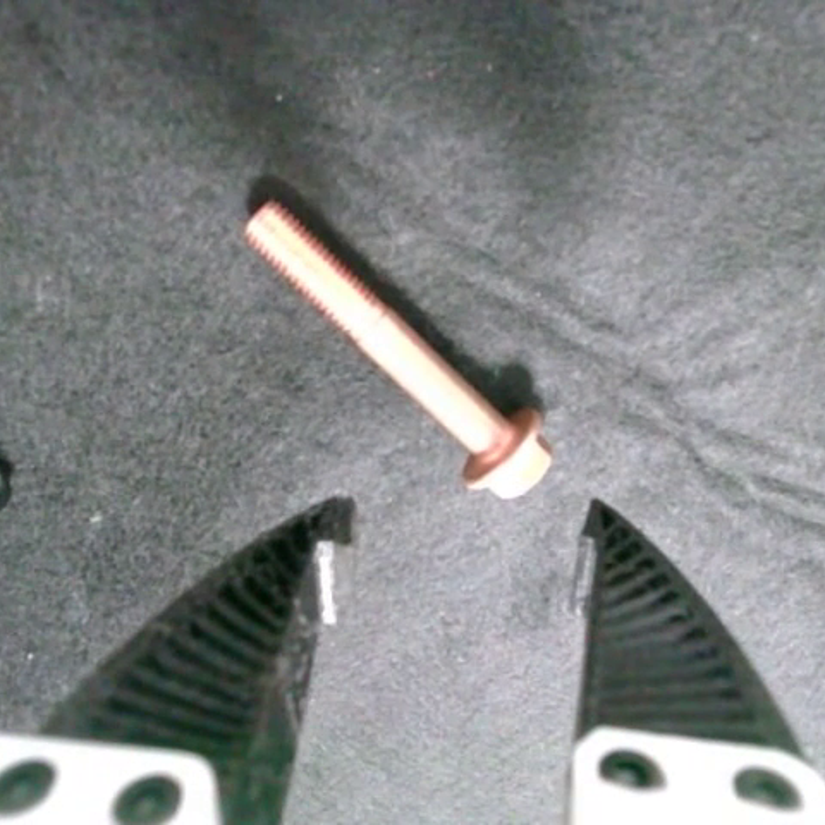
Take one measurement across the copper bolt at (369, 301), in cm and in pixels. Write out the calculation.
True span: about 7.8 cm
Edge pixels: (281, 204), (534, 483)
Span in pixels = sqrt((534 - 281)^2 + (483 - 204)^2) = 377 px
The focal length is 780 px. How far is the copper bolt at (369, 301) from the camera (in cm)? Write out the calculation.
Distance = focal length * true span / span in pixels = 780 * 7.8 / 377 = 16.1 cm
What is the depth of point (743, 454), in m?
0.175
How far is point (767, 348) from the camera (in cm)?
16.2
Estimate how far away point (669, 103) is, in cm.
14.0
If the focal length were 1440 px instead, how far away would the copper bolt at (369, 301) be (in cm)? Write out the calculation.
Distance = focal length * true span / span in pixels = 1440 * 7.8 / 377 = 29.8 cm
